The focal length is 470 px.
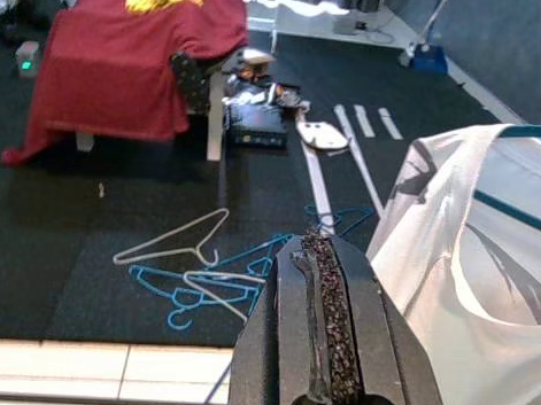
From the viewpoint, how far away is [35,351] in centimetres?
91.9

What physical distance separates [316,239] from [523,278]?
292 millimetres

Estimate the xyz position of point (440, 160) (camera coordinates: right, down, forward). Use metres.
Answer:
(0.121, -0.030, 0.329)

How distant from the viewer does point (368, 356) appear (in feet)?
0.237

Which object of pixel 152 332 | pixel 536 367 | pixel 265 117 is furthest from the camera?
pixel 265 117

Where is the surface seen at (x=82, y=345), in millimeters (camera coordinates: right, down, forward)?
(-380, 291, 939)

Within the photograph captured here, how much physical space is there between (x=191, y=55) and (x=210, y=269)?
53.5 cm

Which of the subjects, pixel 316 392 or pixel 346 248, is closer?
pixel 316 392

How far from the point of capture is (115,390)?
886 mm

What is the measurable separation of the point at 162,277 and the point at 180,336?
170 mm

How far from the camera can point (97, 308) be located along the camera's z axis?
3.286ft

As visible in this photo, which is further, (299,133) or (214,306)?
(299,133)

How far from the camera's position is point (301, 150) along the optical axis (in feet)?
5.364

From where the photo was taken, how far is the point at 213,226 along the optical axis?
125.6 centimetres

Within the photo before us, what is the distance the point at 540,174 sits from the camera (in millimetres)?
318

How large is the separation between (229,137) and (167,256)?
573 mm

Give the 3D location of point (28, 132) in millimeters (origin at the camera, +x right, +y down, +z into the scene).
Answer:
(-669, -193, 1272)

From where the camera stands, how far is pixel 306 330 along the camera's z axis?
2.99 inches

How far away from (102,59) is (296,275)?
1.237m

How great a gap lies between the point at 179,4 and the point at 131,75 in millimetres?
260

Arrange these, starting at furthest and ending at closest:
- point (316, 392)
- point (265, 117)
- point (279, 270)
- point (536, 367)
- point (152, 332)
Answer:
point (265, 117) > point (152, 332) > point (536, 367) > point (279, 270) > point (316, 392)

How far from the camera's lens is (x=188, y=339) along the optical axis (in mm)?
979

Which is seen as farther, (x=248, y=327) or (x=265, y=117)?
(x=265, y=117)
